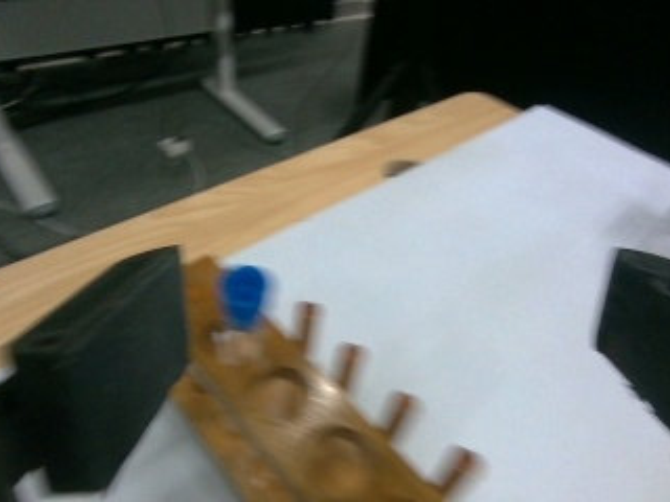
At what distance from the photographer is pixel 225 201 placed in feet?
1.302

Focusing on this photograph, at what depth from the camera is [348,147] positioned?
0.486m

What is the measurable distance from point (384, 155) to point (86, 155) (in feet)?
4.142

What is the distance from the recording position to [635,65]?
0.935 m

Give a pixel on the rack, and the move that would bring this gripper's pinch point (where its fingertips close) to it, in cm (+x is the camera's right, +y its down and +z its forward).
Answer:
(323,438), offset (-1.7, 5.4, 3.7)

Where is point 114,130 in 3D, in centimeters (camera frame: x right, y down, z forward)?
(-73.7, -40.3, 153.8)

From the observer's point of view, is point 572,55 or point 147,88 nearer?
point 572,55

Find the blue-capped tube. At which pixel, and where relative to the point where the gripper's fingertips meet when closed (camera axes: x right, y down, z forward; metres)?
(243, 298), offset (-0.042, 0.007, 0.032)

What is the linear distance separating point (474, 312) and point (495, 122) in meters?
0.349

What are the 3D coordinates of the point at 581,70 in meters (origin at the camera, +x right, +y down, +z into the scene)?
(0.578, -0.425, 1.042)

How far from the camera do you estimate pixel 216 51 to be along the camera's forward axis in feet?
5.405

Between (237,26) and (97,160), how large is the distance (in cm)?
111.5

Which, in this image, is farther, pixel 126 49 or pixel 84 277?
pixel 126 49

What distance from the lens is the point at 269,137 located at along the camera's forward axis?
1562mm

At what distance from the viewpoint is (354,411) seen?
15.9 cm

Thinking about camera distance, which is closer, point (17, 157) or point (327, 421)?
point (327, 421)

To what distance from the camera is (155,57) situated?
6.447 ft

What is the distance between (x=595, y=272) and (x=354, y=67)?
78.89 inches

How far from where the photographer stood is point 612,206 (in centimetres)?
42.8
